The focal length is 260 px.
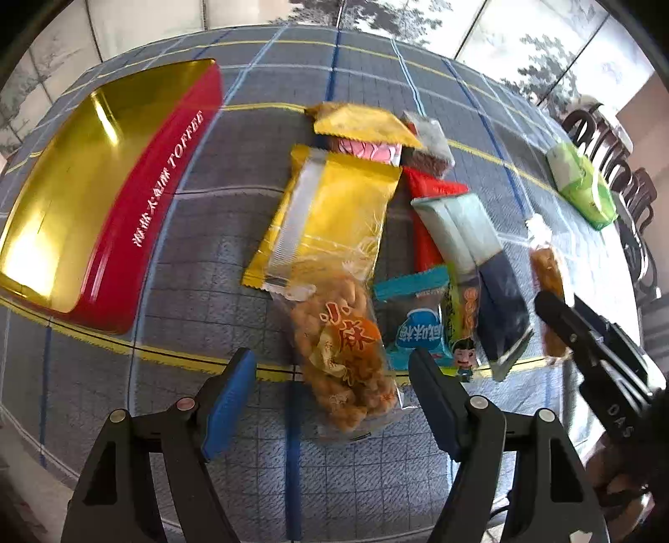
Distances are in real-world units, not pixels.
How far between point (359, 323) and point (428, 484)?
119 mm

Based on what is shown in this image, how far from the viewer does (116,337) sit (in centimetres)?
11.8

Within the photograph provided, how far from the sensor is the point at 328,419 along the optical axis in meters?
0.124

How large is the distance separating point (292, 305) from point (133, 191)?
0.365ft

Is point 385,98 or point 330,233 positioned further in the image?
point 385,98

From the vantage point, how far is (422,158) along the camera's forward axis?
0.173m

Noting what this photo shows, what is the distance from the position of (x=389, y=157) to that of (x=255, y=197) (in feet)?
0.311

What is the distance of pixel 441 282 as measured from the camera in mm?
134

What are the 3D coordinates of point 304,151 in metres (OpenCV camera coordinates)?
(-0.019, -0.085, 0.150)

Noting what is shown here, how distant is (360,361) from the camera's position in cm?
11.6

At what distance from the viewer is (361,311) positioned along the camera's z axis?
123 millimetres

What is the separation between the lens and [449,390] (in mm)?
76

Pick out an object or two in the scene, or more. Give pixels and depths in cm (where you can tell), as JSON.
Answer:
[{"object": "red packet", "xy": [426, 184], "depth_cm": 17.2}, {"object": "open red toffee tin", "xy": [83, 196]}, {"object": "small yellow packet", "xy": [359, 123], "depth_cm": 14.4}, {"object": "large gold packet", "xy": [330, 217], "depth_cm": 14.1}]

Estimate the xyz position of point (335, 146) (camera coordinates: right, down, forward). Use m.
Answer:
(0.001, -0.090, 0.151)

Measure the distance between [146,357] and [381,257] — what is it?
159 mm

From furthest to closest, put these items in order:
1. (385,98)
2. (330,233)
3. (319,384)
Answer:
(385,98) → (330,233) → (319,384)

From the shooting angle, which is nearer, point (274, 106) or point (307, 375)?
point (307, 375)

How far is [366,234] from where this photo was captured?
0.476ft
